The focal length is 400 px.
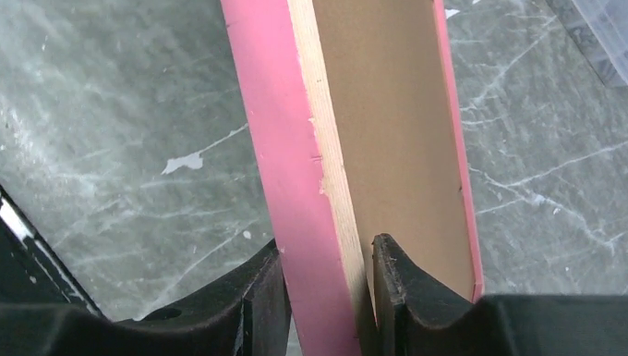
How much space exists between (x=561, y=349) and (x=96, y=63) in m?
0.376

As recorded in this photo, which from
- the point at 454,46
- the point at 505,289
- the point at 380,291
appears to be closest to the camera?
the point at 380,291

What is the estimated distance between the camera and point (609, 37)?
403mm

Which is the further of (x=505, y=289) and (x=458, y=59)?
(x=505, y=289)

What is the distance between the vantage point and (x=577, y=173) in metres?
0.457

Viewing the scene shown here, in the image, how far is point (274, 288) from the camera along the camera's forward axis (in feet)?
0.362

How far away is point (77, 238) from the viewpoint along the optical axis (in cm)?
34.1

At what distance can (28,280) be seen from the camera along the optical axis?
333 mm

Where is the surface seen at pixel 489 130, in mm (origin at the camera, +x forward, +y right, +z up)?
(424, 191, 52)

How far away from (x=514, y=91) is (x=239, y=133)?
300 millimetres

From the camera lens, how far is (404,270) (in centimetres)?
10.0

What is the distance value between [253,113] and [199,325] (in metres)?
0.064

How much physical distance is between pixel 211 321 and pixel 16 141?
1.108 ft

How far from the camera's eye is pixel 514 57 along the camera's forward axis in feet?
1.396

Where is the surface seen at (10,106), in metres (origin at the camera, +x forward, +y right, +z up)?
(0.325, -0.228, 0.053)

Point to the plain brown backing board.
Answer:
(387, 109)

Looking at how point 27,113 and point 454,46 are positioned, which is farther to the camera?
point 454,46

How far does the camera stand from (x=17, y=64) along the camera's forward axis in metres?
0.324
